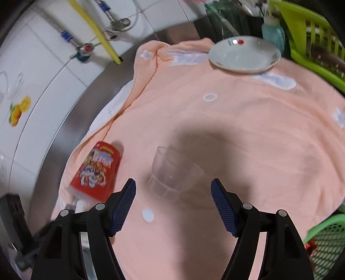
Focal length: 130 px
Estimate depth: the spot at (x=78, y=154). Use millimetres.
I'd estimate 311 millimetres.
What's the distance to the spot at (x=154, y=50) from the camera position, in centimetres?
Approximately 35.3 centimetres.
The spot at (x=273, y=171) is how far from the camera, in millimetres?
That's 128 millimetres.
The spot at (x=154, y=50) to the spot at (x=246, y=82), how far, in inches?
The distance is about 12.3 inches.
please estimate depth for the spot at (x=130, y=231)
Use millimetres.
Roughly 175 millimetres from the viewpoint.
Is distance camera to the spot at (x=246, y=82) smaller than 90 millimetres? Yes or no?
no
